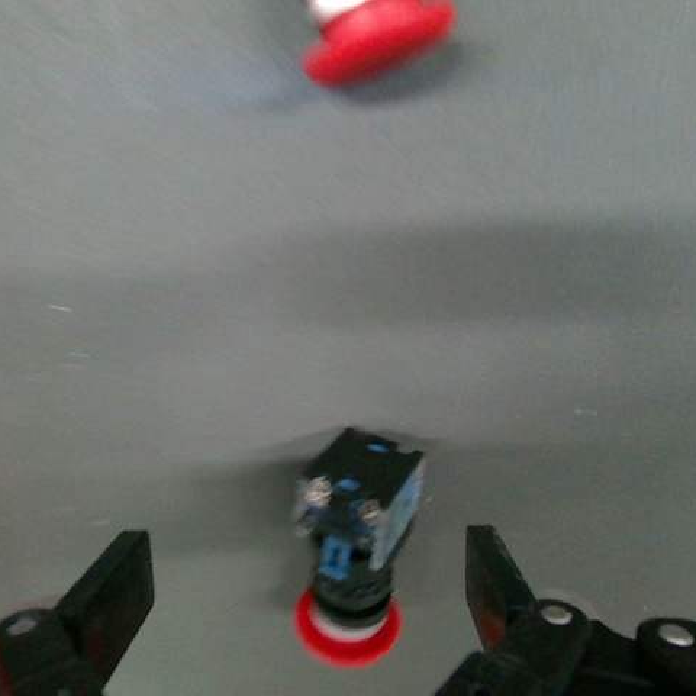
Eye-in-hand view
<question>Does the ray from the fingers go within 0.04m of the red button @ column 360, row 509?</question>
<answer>Yes</answer>
